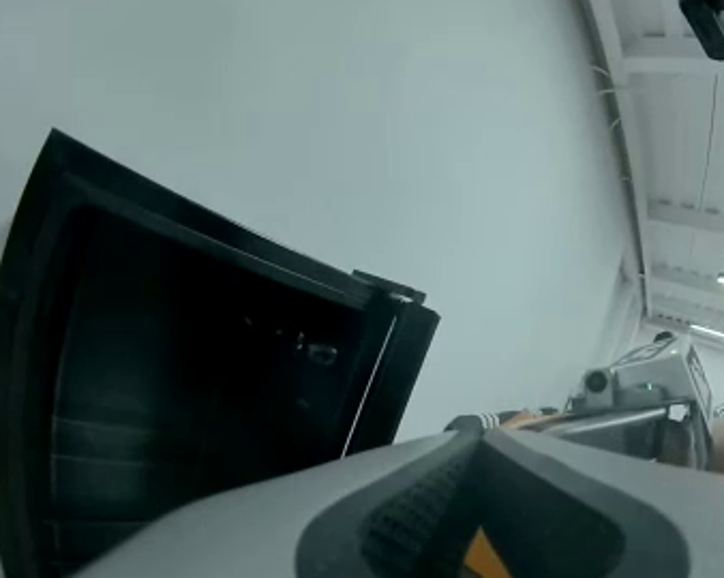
* **farther from lens, the point at (275, 35) or the point at (705, 78):** the point at (705, 78)
* **the point at (461, 90) depth (from camera):** 84 cm
* **nearer item, the point at (525, 116) vs the point at (339, 105):** the point at (339, 105)
* **the point at (680, 88) depth from viewpoint:** 98 cm
* **the point at (393, 397) distance from viewpoint:** 40 cm
* **distance the point at (705, 78) to the point at (339, 105):** 183 cm
